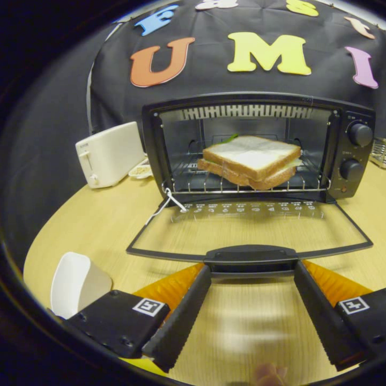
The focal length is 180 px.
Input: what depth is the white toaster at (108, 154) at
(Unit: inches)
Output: 16.1 inches
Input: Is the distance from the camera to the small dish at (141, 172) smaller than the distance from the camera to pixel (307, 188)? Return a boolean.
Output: False
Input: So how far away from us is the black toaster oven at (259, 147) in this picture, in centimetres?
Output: 22.6 centimetres
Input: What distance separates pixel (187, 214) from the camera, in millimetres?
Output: 288 millimetres
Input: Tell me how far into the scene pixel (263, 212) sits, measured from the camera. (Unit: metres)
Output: 0.249 metres
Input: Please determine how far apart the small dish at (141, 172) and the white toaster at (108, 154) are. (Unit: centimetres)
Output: 11.3 centimetres
